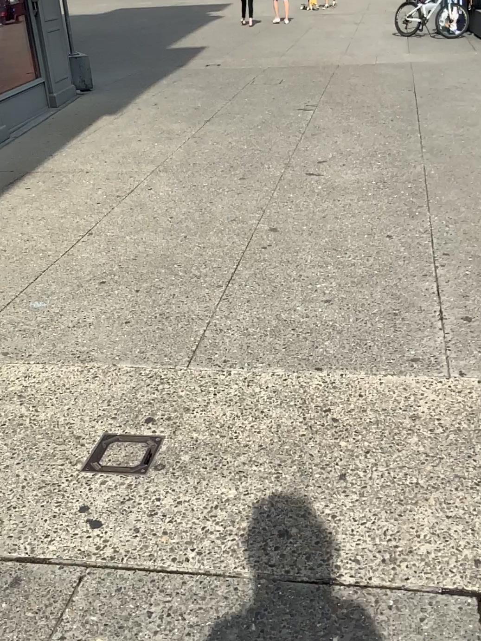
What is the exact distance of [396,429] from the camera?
276 centimetres

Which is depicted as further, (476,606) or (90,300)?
(90,300)

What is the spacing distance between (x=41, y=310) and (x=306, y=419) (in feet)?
5.66

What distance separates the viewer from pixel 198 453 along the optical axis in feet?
8.89

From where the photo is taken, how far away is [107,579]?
211 centimetres

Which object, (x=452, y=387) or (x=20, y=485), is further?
(x=452, y=387)

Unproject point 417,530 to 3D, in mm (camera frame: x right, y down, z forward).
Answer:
(545, 647, 2229)

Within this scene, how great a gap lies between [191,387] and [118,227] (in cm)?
220

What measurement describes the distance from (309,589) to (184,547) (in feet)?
1.38

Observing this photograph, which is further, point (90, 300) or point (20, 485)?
point (90, 300)

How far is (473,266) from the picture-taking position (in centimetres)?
407

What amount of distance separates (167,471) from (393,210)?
114 inches

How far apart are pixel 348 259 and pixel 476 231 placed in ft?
2.91

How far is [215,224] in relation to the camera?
493 cm

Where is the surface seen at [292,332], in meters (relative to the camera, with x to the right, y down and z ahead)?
(0.25, 0.06, 3.53)

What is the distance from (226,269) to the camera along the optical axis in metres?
4.26

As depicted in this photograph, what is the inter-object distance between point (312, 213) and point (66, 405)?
2.47 metres

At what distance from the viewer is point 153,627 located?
1.93 meters

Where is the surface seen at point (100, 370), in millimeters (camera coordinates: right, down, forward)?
(-623, 224, 3327)

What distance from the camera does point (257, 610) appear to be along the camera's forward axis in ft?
6.44

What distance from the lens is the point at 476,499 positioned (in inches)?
92.3

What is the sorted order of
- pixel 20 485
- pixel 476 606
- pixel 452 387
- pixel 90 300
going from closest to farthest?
pixel 476 606 < pixel 20 485 < pixel 452 387 < pixel 90 300

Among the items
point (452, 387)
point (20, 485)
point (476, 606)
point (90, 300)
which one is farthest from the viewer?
point (90, 300)
